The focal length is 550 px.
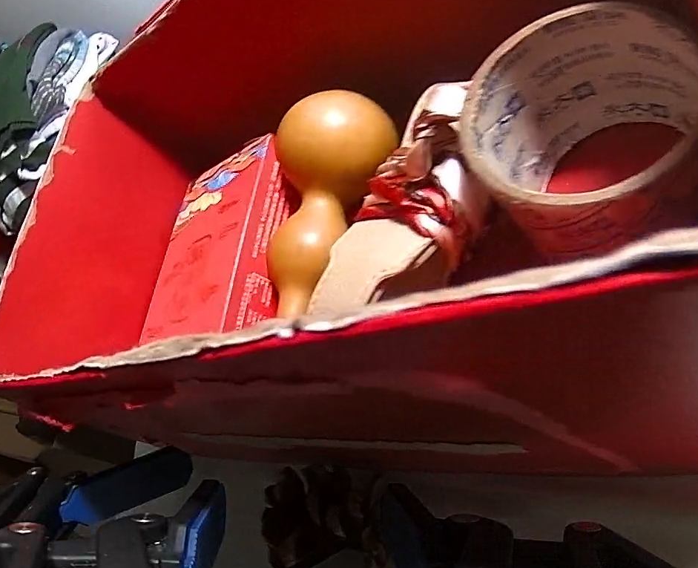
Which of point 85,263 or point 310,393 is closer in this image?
point 310,393

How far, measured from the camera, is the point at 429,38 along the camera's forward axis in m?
0.234

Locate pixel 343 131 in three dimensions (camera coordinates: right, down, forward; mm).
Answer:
(-2, -67, 236)

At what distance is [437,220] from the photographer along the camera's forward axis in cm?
19.5

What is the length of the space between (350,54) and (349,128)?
0.147 feet

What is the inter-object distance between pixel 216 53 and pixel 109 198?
0.328 feet

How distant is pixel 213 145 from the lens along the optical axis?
31.9cm

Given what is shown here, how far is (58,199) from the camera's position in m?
0.262

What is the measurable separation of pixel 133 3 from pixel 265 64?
61.0 centimetres

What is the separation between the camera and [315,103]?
244 millimetres

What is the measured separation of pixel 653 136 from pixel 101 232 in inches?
10.56

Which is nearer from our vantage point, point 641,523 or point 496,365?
point 496,365

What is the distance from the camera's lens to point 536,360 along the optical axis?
6.7cm

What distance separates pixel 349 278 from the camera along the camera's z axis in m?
0.205

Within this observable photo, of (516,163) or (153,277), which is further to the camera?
(153,277)

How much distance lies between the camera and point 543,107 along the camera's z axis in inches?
7.33

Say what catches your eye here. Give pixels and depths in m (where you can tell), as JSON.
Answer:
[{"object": "pine cone", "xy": [320, 523], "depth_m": 0.164}, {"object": "red box", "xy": [564, 396]}]

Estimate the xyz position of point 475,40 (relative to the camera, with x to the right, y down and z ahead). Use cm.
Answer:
(5.8, -11.1, 23.0)
